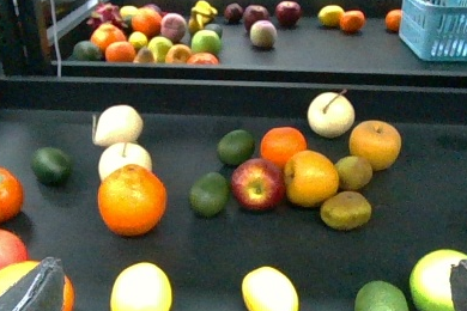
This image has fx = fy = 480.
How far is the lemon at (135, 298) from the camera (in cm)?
54.3
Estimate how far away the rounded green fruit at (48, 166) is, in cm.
77.3
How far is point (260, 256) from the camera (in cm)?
66.4
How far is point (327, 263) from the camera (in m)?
0.648
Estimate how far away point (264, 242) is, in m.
0.688
